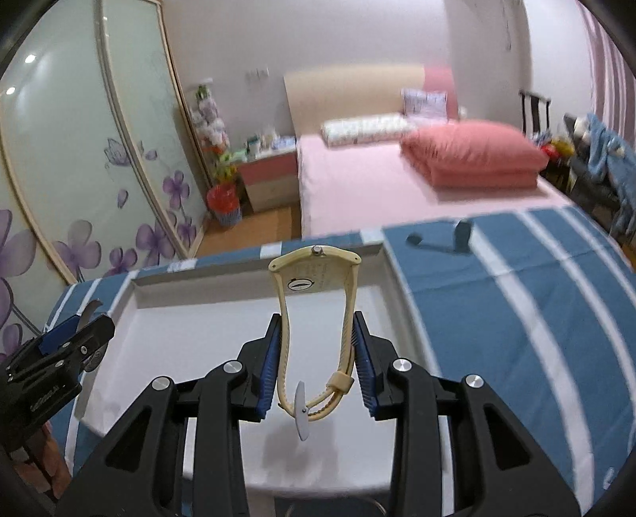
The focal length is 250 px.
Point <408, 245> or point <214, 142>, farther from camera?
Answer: point <214, 142>
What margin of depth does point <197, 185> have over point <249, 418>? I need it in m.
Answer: 1.779
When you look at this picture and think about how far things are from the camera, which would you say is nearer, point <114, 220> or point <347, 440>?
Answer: point <347, 440>
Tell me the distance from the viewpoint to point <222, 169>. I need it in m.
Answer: 1.803
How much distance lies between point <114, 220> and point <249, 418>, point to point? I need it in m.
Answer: 1.351
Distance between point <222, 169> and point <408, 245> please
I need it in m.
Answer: 1.910
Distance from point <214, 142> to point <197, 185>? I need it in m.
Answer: 0.399
